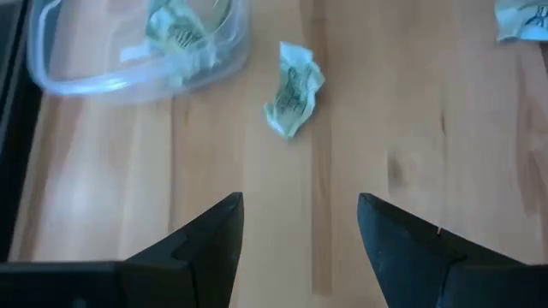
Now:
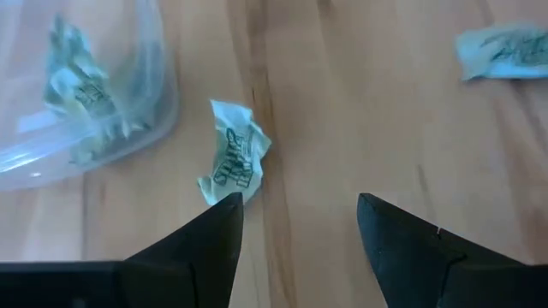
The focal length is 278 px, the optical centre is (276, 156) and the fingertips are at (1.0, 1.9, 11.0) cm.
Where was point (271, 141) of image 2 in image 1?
[324, 79]
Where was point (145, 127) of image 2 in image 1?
[224, 60]
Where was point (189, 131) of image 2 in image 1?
[260, 66]
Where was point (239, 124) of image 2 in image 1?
[300, 63]
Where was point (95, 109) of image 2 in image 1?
[185, 44]
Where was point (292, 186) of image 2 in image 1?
[337, 117]
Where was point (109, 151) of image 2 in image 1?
[195, 78]
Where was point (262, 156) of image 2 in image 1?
[316, 90]
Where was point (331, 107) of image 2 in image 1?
[377, 54]
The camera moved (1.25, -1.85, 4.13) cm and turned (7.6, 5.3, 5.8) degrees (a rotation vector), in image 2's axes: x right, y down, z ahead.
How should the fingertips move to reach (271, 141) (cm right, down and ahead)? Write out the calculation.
Match in image 1: (324, 79)
Lens distortion: small
With the camera's turn undone = (324, 79) rotated by (-7.6, -5.3, -5.8) degrees = (291, 115)
Shift in y = 115 - 141 = -26 px
Pixels from centre = 115 - 156 = -41 px
Depth = (focal length · move down - pixels from centre · move ahead) / shift = (278 · (-1.85) - (-41) · 4.13) / (-26) = (-514.3 - (-169.33)) / (-26) = -344.97 / (-26) = 13.3 cm
Right of the camera = (x - centre x) · depth / focal length = (271 - 276) · 13.3 / 278 = -0.2 cm
Down from the camera = (y - centre y) · depth / focal length = (141 - 156) · 13.3 / 278 = -0.7 cm
From the fingertips = (right, down, depth) - fingertips = (-0.2, -0.7, 13.3) - (1.0, 1.9, 11.0) = (-1.2, -2.6, 2.3) cm
Would the fingertips close on that exact spot? no
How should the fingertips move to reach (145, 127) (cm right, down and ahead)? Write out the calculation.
Match in image 1: (224, 60)
Lens distortion: small
With the camera's turn undone = (224, 60) rotated by (-7.6, -5.3, -5.8) degrees = (192, 105)
Shift in x = 192 - 145 = 47 px
Pixels from centre = 192 - 276 = -84 px
Depth = (focal length · move right - pixels from centre · move ahead) / shift = (278 · 1.25 - (-84) · 4.13) / 47 = (347.5 - (-346.92)) / 47 = 694.42 / 47 = 14.8 cm
Right of the camera = (x - centre x) · depth / focal length = (145 - 276) · 14.8 / 278 = -7.0 cm
Down from the camera = (y - centre y) · depth / focal length = (127 - 156) · 14.8 / 278 = -1.5 cm
From the fingertips = (right, down, depth) - fingertips = (-7.0, -1.5, 14.8) - (1.0, 1.9, 11.0) = (-8.0, -3.4, 3.8) cm
Would the fingertips close on that exact spot? no
